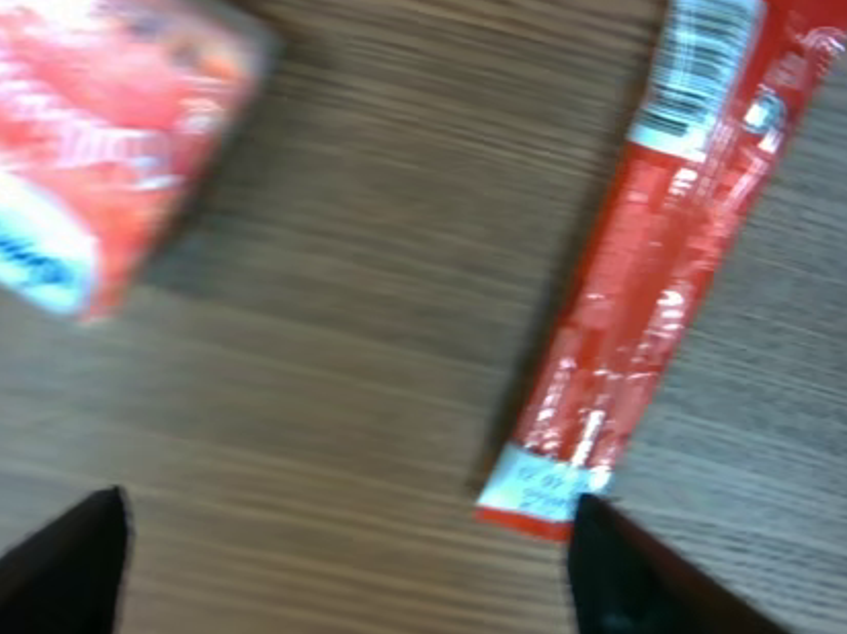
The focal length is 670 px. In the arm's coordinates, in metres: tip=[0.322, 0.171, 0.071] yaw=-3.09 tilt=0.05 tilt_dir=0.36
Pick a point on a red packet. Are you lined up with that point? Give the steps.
Red packet: at (95, 64)
Going straight down, the gripper lands at: (364, 279)
Gap right in the image ≈ -0.048 m
Gap up in the image ≈ 0.056 m
Image right, in the arm's axes = (cos(yaw), sin(yaw)) = (cos(-3.09), sin(-3.09)) = (-0.999, -0.052)
Image up, in the arm's axes = (-sin(yaw), cos(yaw)) = (0.052, -0.999)
Move = gap right × image right + gap up × image up = -0.048 × (-0.999, -0.052) + 0.056 × (0.052, -0.999) = (0.051, -0.053) m
Goal = tip + move = (0.322, 0.171) + (0.051, -0.053) = (0.373, 0.118) m
Length of the move = √(0.051² + (-0.053)²) = 0.074 m
Lined up (within 0.02 m)? 0.074 ≥ 0.02, so no
